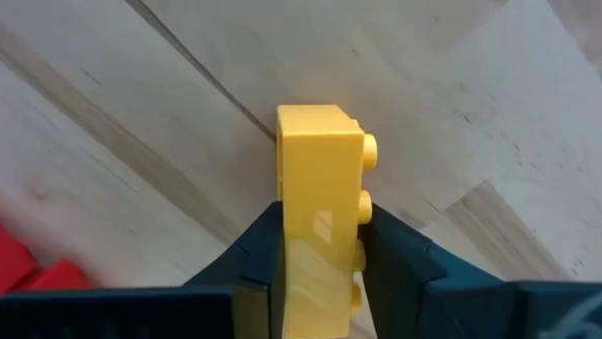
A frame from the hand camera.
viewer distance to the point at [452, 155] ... 11.5 centimeters
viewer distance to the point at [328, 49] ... 10.4 centimeters
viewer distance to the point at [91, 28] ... 10.4 centimeters
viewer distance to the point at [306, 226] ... 8.6 centimeters
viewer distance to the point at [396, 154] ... 11.6 centimeters
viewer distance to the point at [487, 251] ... 12.8 centimeters
